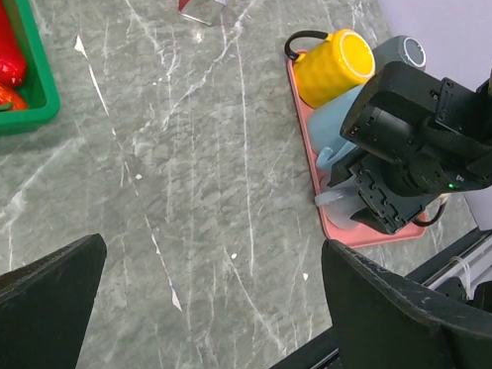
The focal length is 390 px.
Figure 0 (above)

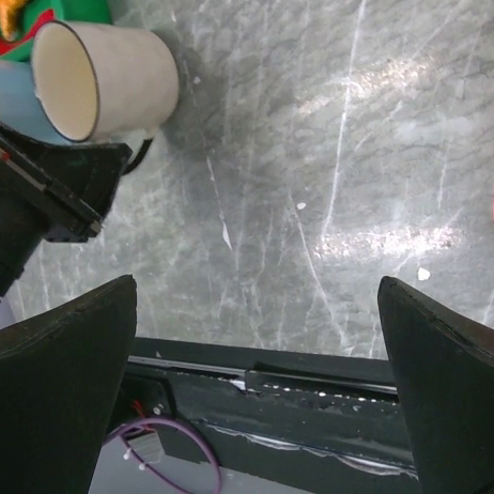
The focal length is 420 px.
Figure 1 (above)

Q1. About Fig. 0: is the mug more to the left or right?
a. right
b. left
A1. a.

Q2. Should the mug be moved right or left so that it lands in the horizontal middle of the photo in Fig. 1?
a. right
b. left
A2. a.

